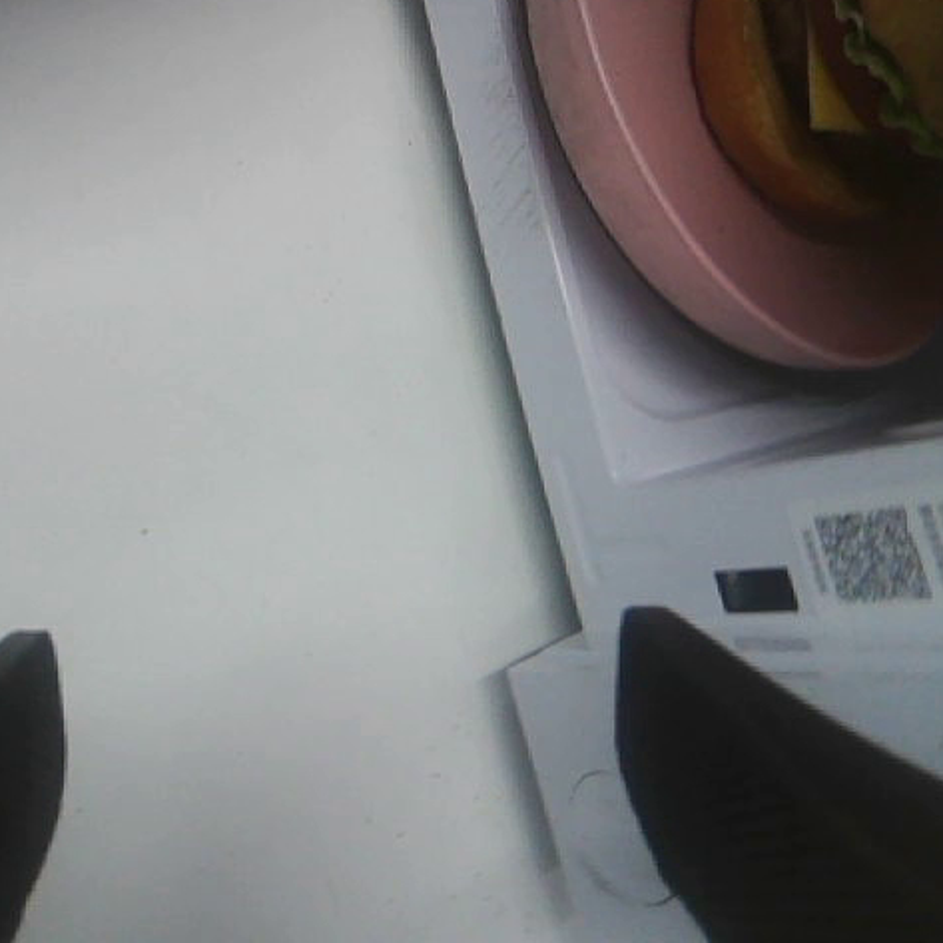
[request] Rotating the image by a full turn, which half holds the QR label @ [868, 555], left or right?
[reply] right
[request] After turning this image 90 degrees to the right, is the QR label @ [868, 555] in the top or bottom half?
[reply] bottom
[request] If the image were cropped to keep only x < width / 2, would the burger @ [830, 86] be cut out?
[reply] yes
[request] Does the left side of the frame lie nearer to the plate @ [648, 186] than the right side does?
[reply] no
